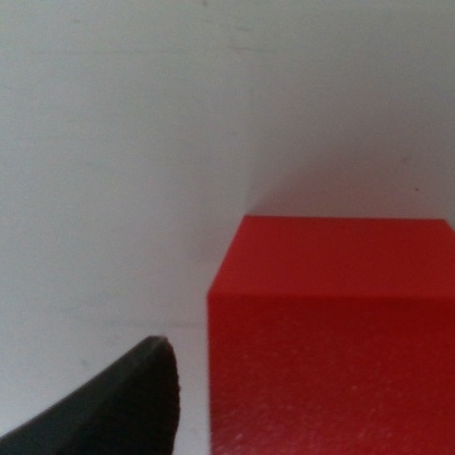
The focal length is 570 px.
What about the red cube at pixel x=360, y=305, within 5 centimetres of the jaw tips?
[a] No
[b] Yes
b

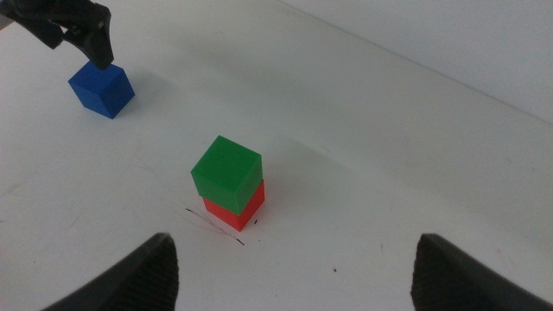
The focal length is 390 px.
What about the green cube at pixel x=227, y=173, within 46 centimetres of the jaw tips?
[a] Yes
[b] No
a

